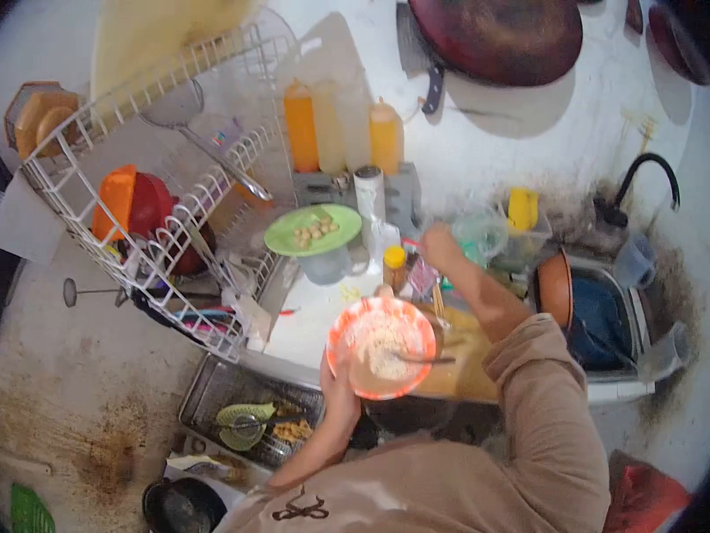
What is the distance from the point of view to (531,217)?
53.6 cm

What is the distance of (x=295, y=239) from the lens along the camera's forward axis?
1.809 ft

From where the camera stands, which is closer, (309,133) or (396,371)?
(396,371)

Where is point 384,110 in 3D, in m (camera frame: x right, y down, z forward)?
(0.066, -0.323, 0.499)

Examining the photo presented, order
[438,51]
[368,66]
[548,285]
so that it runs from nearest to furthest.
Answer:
[438,51], [368,66], [548,285]

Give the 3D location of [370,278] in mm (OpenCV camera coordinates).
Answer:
(40, 30, 678)

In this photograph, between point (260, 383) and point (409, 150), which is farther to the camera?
point (260, 383)

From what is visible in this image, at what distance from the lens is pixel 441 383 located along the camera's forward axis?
460 millimetres

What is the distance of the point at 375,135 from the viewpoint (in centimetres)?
54.4

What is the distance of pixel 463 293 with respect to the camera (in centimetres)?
41.9

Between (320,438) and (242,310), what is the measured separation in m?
0.301

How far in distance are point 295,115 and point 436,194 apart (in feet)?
1.329

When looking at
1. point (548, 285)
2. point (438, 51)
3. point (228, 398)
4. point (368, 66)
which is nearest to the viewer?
point (438, 51)

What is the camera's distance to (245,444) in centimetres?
59.3

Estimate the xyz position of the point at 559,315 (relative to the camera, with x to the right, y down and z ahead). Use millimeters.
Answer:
(516, 116, 533)

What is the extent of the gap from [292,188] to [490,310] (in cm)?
54.8

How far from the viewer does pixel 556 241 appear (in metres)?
0.670

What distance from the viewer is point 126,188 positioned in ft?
0.989

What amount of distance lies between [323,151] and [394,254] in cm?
30.0

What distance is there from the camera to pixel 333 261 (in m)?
0.611

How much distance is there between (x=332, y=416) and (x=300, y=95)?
619 millimetres

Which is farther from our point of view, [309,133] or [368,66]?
[309,133]

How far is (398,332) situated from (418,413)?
697mm
